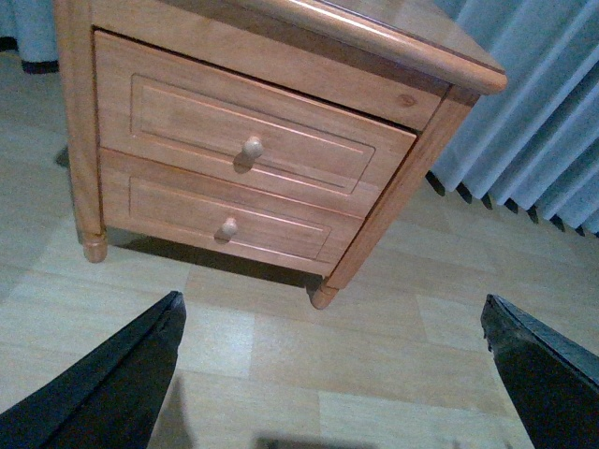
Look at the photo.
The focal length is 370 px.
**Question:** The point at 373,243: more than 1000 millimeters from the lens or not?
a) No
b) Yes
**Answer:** a

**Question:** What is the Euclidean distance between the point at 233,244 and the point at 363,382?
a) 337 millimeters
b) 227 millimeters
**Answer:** a

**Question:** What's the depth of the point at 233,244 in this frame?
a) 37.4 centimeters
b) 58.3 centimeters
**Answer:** b

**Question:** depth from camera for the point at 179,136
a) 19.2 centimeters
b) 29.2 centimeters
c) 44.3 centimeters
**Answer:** c

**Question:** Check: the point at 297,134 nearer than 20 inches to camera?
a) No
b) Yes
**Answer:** b

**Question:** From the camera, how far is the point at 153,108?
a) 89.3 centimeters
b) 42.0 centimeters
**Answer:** b

